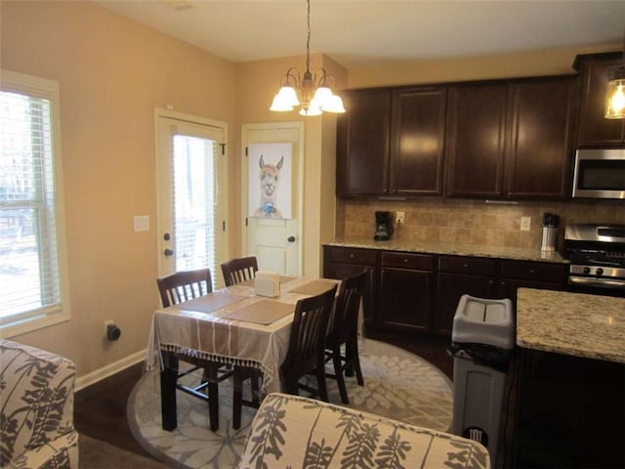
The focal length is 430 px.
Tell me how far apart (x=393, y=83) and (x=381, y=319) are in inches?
97.9

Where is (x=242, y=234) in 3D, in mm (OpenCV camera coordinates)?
(-760, -5, 4703)

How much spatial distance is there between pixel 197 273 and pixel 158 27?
2.09m

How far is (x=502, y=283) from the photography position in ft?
12.7

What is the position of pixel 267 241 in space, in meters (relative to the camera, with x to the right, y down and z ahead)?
(-0.49, 0.08, 4.62)

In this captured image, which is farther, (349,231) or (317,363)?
(349,231)

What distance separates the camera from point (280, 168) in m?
4.40

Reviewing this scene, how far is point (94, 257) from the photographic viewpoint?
125 inches

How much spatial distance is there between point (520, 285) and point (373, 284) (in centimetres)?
134

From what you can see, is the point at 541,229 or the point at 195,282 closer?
the point at 195,282

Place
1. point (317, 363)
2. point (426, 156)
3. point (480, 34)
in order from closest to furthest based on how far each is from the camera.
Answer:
point (317, 363) < point (480, 34) < point (426, 156)

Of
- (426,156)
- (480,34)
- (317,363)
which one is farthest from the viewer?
(426,156)

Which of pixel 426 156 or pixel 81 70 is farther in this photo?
pixel 426 156

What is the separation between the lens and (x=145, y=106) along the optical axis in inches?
138

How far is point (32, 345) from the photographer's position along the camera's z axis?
2.77 m

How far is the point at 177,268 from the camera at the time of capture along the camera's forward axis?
156 inches

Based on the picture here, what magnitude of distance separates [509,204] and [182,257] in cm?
326

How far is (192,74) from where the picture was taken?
13.1ft

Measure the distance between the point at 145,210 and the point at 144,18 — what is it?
150cm

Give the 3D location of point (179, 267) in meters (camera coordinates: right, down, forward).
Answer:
(-1.23, 0.30, 3.98)

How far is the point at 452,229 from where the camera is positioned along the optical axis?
15.1 ft

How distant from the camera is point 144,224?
11.7 ft

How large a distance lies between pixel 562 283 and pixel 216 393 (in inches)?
117
